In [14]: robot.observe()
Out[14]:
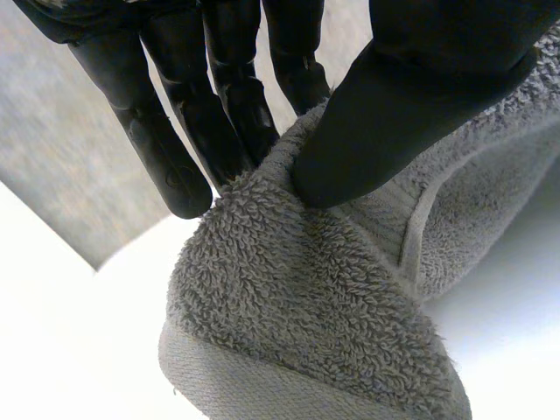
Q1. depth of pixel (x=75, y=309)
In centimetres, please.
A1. 56.7

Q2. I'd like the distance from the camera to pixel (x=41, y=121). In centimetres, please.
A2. 61.2

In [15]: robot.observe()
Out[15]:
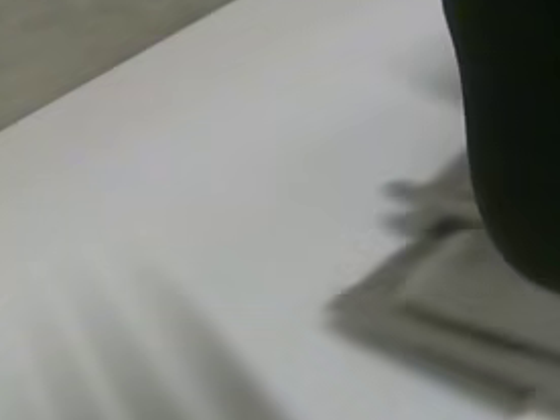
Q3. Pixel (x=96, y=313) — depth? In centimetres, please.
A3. 38.7

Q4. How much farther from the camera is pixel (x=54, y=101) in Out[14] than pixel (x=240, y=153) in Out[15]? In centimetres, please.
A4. 14.8

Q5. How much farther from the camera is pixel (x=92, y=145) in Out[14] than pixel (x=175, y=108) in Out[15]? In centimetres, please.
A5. 10.0

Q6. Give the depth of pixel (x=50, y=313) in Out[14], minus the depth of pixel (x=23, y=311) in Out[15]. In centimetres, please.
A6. 10.9

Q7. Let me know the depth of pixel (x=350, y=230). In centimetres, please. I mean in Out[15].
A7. 36.6

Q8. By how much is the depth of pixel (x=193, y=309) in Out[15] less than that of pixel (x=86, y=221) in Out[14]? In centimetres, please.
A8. 32.5

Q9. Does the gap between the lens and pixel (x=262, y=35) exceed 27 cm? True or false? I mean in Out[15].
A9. True.

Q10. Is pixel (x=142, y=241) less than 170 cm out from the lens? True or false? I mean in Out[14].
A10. True.

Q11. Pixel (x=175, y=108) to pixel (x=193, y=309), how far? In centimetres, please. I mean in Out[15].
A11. 21.9

